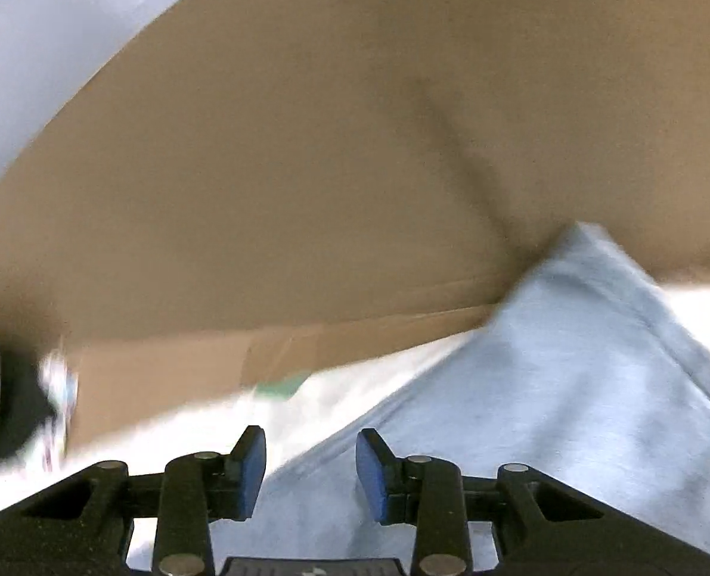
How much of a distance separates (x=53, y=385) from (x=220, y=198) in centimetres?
36.9

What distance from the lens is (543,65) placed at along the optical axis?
11.9 cm

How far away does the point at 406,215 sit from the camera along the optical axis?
0.213 meters

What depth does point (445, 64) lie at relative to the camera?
5.08 inches

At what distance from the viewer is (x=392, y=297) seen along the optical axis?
0.275m

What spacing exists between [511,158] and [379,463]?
0.126 m

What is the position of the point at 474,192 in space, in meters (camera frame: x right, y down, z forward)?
(0.052, -0.042, 0.187)

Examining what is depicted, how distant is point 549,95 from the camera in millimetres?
129

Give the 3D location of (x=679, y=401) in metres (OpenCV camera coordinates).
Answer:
(0.135, 0.042, 0.142)

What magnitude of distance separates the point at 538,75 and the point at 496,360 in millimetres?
129

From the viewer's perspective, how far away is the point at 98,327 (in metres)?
0.421

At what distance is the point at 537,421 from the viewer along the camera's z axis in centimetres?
17.6

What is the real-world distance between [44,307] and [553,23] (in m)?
0.497

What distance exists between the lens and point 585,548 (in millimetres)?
54

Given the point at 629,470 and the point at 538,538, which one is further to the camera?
the point at 629,470

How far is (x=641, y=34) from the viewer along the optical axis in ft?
0.317

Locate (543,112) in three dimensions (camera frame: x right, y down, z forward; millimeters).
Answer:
(66, -63, 137)

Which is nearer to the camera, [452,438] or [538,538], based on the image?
[538,538]

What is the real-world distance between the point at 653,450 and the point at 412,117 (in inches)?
6.37

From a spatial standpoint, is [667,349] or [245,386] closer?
[667,349]

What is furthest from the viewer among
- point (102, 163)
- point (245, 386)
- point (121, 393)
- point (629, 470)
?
point (121, 393)

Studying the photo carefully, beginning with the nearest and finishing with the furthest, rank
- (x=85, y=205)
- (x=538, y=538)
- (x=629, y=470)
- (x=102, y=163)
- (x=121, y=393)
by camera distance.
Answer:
(x=538, y=538)
(x=629, y=470)
(x=102, y=163)
(x=85, y=205)
(x=121, y=393)

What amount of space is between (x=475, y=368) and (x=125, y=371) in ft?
1.130
